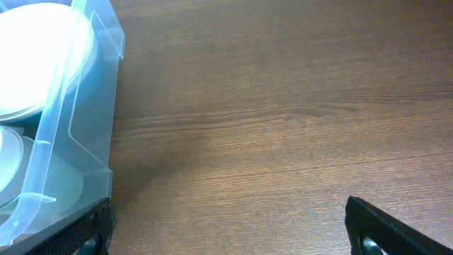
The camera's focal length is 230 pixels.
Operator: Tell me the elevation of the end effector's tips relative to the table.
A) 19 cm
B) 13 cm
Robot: A
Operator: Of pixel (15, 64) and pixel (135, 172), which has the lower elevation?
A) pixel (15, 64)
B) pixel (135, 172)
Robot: B
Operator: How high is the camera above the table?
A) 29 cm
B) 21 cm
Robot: A
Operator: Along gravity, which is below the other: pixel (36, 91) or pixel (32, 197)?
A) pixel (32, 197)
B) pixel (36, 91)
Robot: B
